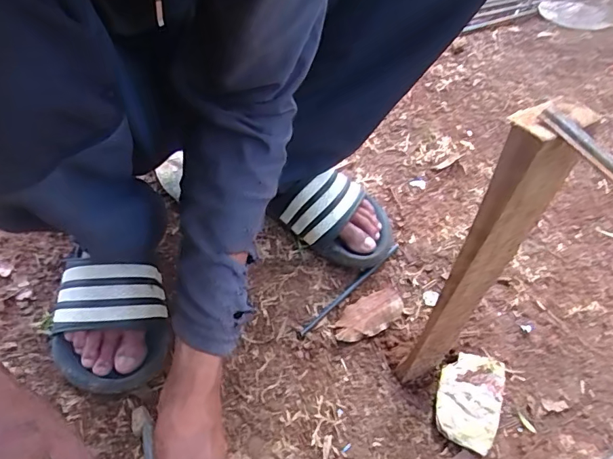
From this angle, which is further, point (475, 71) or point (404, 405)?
point (475, 71)

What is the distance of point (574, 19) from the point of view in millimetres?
1022

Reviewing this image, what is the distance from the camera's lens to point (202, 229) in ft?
1.288

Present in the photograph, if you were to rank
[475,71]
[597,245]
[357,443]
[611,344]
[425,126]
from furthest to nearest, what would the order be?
1. [475,71]
2. [425,126]
3. [597,245]
4. [611,344]
5. [357,443]

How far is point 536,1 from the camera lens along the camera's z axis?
1040 millimetres

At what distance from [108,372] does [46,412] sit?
5.57 inches

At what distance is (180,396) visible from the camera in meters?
0.380

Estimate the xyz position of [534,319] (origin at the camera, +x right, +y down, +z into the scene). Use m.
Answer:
(0.293, 0.116, 0.596)

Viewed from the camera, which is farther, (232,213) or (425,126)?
(425,126)

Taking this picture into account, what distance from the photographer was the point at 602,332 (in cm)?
58.0

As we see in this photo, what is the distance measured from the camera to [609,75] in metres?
0.921

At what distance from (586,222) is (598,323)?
0.177 meters

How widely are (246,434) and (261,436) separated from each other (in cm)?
1.5

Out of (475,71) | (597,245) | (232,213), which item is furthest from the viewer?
(475,71)

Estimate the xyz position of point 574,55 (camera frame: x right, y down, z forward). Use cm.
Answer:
(53.1, -34.7, 92.1)

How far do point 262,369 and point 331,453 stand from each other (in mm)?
113

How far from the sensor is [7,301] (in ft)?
1.784

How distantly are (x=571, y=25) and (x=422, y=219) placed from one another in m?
0.696

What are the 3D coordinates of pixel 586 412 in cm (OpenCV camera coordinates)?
(31.7, 20.8, 52.6)

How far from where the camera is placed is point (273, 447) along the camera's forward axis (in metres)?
0.471

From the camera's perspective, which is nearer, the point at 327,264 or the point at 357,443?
the point at 357,443

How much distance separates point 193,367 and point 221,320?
1.75 inches

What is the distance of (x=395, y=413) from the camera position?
0.499m
